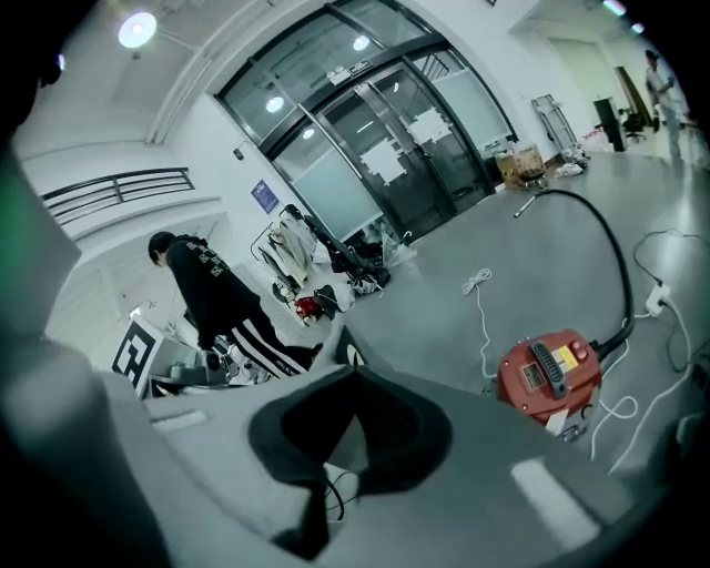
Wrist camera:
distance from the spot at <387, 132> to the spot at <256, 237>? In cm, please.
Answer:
approx. 250.7 centimetres
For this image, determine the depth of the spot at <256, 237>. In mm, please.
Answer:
approx. 2388 millimetres
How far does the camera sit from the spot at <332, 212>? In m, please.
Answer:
approx. 2.477 metres
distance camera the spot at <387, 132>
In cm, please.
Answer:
approx. 185.6 centimetres
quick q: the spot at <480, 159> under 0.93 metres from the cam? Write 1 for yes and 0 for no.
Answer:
0
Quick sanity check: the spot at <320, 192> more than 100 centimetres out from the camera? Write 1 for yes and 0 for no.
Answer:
1
